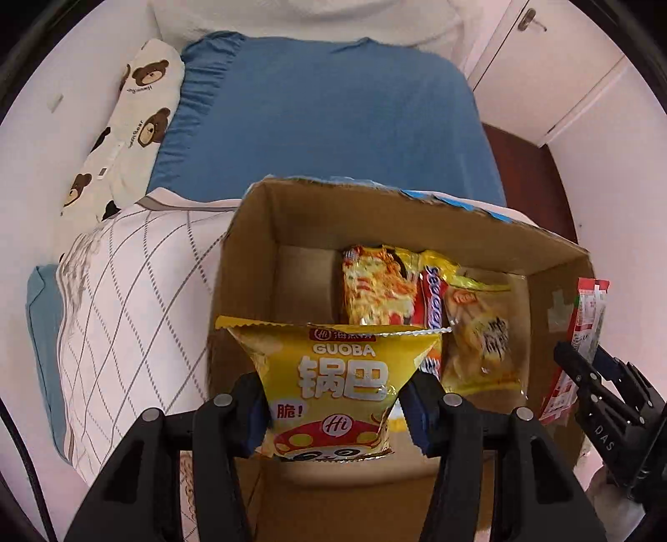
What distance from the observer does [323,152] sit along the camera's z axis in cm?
67.8

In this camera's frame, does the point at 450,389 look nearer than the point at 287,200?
No

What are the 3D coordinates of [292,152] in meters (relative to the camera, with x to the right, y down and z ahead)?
(-0.127, -0.383, 0.673)

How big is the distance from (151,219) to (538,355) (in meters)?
0.511

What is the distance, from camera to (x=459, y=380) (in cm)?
20.3

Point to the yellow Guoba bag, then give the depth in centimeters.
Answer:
(342, 384), 8.4 centimeters

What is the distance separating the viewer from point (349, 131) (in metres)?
0.693

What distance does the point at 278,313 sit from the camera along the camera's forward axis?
0.730 ft

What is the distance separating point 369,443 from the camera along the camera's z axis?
91 mm

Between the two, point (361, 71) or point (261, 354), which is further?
point (361, 71)

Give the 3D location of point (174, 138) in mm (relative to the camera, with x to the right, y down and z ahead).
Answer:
(-560, -506, 653)

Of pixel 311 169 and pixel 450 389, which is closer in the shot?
pixel 450 389

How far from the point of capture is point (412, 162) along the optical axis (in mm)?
689

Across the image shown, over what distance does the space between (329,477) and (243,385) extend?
19.0 centimetres

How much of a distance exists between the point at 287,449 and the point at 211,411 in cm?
4.0

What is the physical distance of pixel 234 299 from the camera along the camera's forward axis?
5.44 inches

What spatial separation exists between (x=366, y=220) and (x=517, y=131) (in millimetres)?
2147

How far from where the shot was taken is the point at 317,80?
71.9 centimetres
